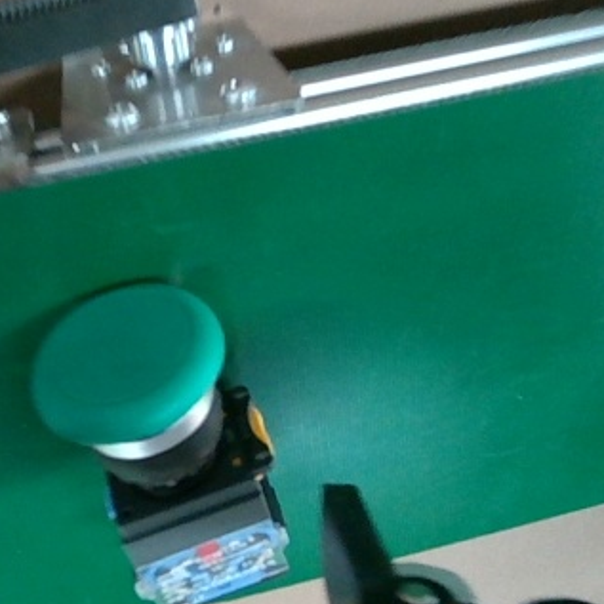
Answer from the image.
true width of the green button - 4.2 cm
